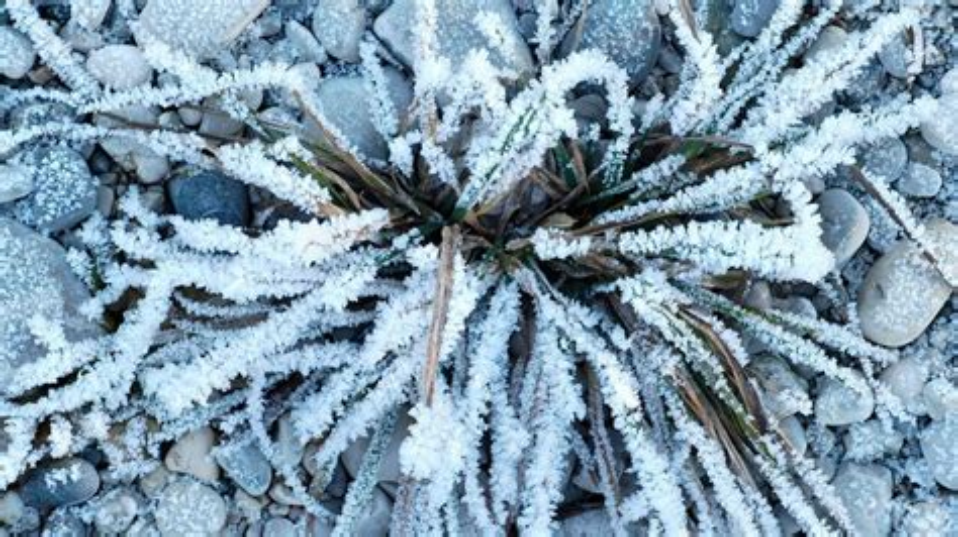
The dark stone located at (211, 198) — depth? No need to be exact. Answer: 87 cm
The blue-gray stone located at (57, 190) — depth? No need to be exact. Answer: 87 cm
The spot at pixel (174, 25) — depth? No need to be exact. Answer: 88 cm
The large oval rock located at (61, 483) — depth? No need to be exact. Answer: 87 cm
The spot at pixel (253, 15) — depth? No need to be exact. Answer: 88 cm
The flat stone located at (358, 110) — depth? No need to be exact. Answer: 88 cm
